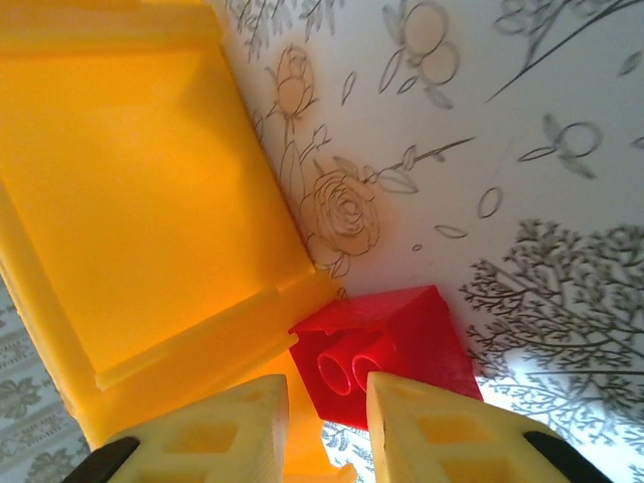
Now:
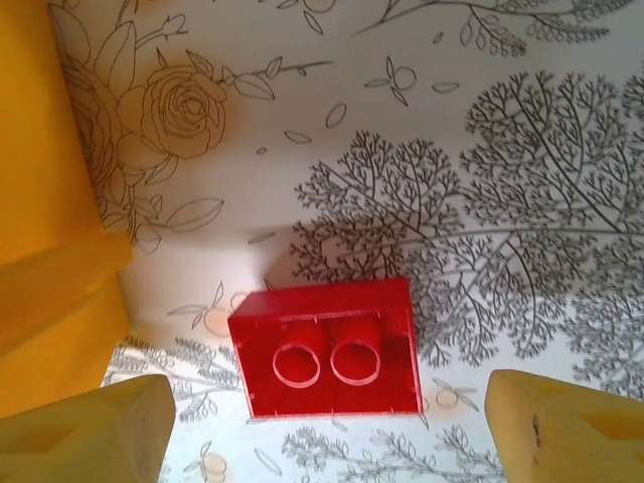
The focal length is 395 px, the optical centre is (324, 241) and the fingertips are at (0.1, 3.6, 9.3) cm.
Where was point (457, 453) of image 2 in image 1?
out of view
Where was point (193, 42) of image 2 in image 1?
[337, 148]
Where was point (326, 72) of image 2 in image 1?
[467, 153]
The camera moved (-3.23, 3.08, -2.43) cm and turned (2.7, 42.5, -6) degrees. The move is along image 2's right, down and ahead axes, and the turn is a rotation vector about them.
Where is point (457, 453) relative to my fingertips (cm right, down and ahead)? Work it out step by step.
In image 1: out of view, so can't triangulate
Depth ≈ 13.0 cm
Right of the camera = (x − centre x) × depth ÷ focal length = (457 − 324) × 13.0 ÷ 395 = 4.4 cm
Down from the camera = (y − centre y) × depth ÷ focal length = (453 − 241) × 13.0 ÷ 395 = 7.0 cm
From the fingertips = (right, down, depth) − fingertips = (4.4, 7.0, 13.0) − (0.1, 3.6, 9.3) = (4.3, 3.4, 3.7) cm
Would the fingertips close on that exact spot? no
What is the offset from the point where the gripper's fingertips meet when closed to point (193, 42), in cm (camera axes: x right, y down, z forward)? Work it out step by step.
In image 1: (337, 148)
Lens distortion: small
With the camera's turn undone = (337, 148) rotated by (-2.7, -42.5, 6) degrees = (2, 127)
Shift in x = 2 − 193 = -191 px
Pixels from centre = 2 − 324 = -322 px
Depth = (focal length × move right − pixels from centre × move ahead) ÷ shift = (395 × (-3.23) − (-322) × (-2.43)) ÷ (-191) = (-1275.85 − 782.46) ÷ (-191) = -2058.31 ÷ (-191) = 10.8 cm
Right of the camera = (x − centre x) × depth ÷ focal length = (193 − 324) × 10.8 ÷ 395 = -3.6 cm
Down from the camera = (y − centre y) × depth ÷ focal length = (42 − 241) × 10.8 ÷ 395 = -5.4 cm
From the fingertips = (right, down, depth) − fingertips = (-3.6, -5.4, 10.8) − (0.1, 3.6, 9.3) = (-3.7, -9.0, 1.5) cm
Would the fingertips close on that exact spot? no
